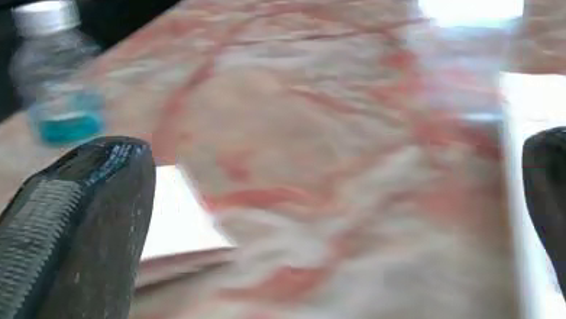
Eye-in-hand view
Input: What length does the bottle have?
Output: 95 mm
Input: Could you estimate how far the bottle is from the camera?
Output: 376 mm
